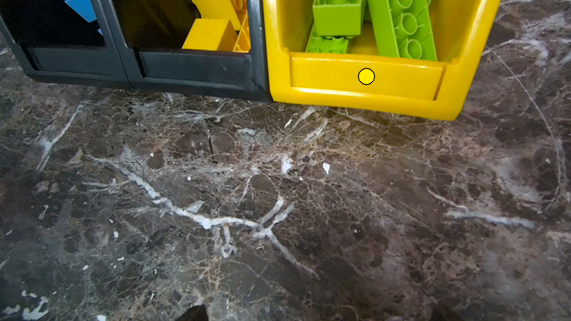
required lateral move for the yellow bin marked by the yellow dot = right
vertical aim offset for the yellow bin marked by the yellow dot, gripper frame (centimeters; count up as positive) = 8.4
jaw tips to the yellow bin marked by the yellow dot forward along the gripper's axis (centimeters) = 8.8
